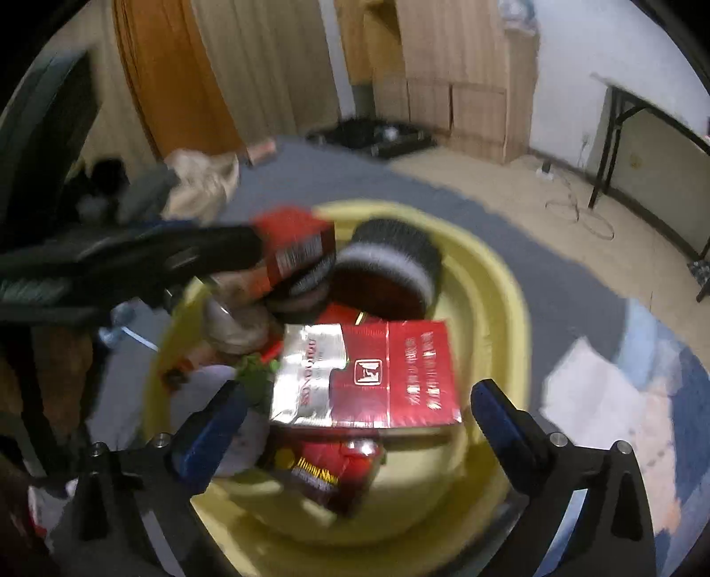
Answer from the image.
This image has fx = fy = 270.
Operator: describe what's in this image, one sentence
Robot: A black gripper is over a yellow bowl of small items, including red boxes and a brush, set on a bed in a room with wooden cabinets.
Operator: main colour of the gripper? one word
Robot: Black
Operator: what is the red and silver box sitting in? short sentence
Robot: The red and silver box is in a yellow bowl.
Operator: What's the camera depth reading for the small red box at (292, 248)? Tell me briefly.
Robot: I'd estimate 18.0 centimeters.
